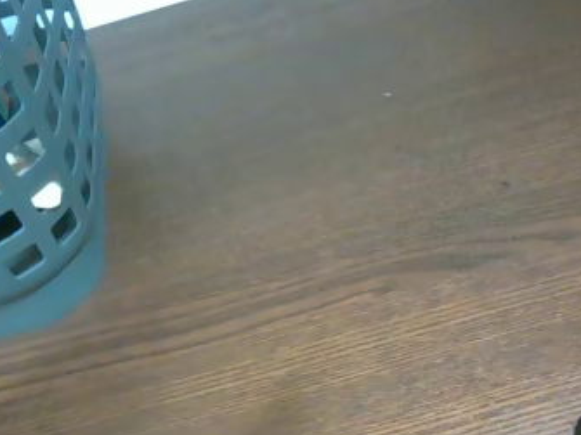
Distance from camera to pixel column 300, row 51 minus distance to pixel column 214, row 366: what is it, in m? No need to be exact.
0.20
How far from the camera would you say pixel column 255, row 408 is, in m? No need to be exact.
0.24
Based on this photo, what's the distance between pixel column 300, row 51 and pixel column 137, row 172, in m? No need to be exact.
0.17
From where this photo was taken, how far away is pixel column 557, row 205, in m? No need to be exact.
0.29
